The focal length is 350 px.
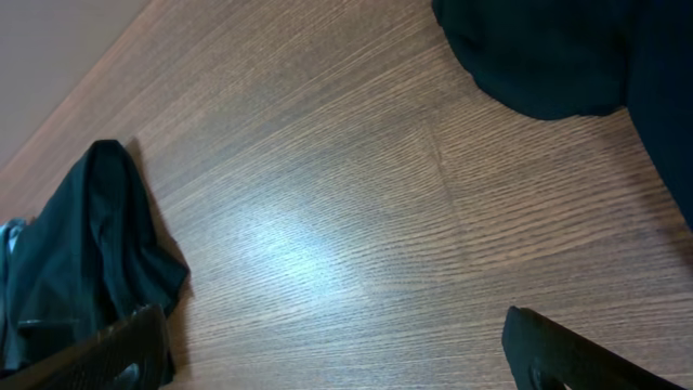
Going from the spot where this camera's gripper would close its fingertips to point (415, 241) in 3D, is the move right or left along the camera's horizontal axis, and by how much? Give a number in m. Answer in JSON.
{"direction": "right", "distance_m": 0.047}

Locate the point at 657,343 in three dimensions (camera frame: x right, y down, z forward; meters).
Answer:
(0.149, 0.071, 0.164)

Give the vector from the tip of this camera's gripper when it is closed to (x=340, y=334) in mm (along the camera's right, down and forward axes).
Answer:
(-2, 66, 157)

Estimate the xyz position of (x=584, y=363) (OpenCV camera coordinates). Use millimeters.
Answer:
(46, 32, 66)

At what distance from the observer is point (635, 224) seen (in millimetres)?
171

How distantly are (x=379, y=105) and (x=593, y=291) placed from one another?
0.166m

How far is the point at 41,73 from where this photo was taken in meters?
0.451

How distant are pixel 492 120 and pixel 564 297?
10.5 centimetres

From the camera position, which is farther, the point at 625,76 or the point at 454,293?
the point at 454,293

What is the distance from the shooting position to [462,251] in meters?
0.212

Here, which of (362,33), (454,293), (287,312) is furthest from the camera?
(287,312)

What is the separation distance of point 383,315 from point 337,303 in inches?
1.45

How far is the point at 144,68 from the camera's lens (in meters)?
0.399

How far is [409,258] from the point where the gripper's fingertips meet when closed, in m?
0.141

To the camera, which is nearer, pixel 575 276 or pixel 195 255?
pixel 575 276

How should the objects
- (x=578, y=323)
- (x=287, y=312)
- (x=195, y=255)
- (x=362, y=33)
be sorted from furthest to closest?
(x=195, y=255) → (x=287, y=312) → (x=362, y=33) → (x=578, y=323)

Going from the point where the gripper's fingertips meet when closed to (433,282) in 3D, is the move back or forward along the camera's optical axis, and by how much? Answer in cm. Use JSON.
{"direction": "forward", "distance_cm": 12.5}

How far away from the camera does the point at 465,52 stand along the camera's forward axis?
19.7 centimetres

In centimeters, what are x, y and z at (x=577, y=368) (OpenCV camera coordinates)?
(4.6, 3.4, 6.8)

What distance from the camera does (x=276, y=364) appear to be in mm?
279

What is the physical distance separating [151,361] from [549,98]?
0.636 ft

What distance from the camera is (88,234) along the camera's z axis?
1.208 ft

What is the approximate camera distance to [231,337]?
306 millimetres

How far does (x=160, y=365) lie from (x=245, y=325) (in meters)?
0.222

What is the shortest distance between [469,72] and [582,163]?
0.077 metres

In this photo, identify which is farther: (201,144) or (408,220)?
(201,144)

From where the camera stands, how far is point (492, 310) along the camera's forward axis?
0.201m
